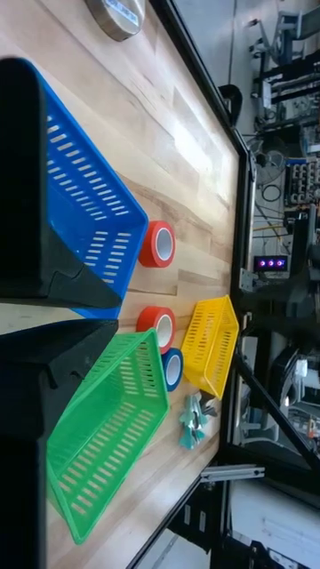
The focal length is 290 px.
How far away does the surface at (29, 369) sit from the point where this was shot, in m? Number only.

0.057

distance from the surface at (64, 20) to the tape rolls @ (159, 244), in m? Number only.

0.242

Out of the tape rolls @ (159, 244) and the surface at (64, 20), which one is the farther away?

tape rolls @ (159, 244)

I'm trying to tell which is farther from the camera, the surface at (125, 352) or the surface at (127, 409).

surface at (127, 409)

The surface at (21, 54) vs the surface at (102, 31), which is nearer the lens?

surface at (21, 54)

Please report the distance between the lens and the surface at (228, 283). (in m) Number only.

0.726

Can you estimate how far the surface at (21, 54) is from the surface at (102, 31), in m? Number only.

0.122

